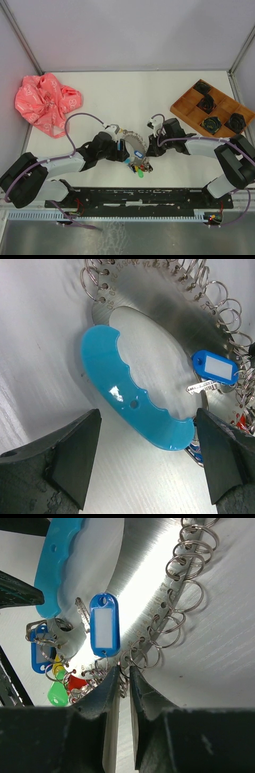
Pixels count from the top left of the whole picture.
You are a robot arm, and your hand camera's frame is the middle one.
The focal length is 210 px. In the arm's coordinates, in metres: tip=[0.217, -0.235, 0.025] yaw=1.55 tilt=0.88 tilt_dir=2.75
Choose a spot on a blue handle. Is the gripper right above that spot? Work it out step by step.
Blue handle: pixel (131, 402)
Going straight down, the gripper lands at: (147, 412)
Offset right in the image ≈ -0.011 m
Offset up in the image ≈ 0.008 m
Image right, in the arm's axes = (cos(yaw), sin(yaw)) = (cos(1.55), sin(1.55)) = (0.021, 1.000)
Image up, in the arm's axes = (-sin(yaw), cos(yaw)) = (-1.000, 0.021)
Move = offset right × image right + offset up × image up = -0.011 × (0.021, 1.000) + 0.008 × (-1.000, 0.021) = (-0.008, -0.011) m
Goal = tip + move = (0.217, -0.235) + (-0.008, -0.011) = (0.209, -0.246) m
Distance to move = √((-0.008)² + (-0.011)²) = 0.014 m
Lined up (within 0.02 m)? 0.014 < 0.02, so yes
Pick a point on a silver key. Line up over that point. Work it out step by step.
Silver key: pixel (204, 386)
Going straight down, the gripper lands at: (147, 412)
Offset right in the image ≈ 0.057 m
Offset up in the image ≈ 0.016 m
Image right, in the arm's axes = (cos(yaw), sin(yaw)) = (cos(1.55), sin(1.55)) = (0.021, 1.000)
Image up, in the arm's axes = (-sin(yaw), cos(yaw)) = (-1.000, 0.021)
Move = offset right × image right + offset up × image up = 0.057 × (0.021, 1.000) + 0.016 × (-1.000, 0.021) = (-0.015, 0.057) m
Goal = tip + move = (0.217, -0.235) + (-0.015, 0.057) = (0.202, -0.178) m
Distance to move = √((-0.015)² + 0.057²) = 0.059 m
Already lined up (within 0.02 m)? 0.059 ≥ 0.02, so no
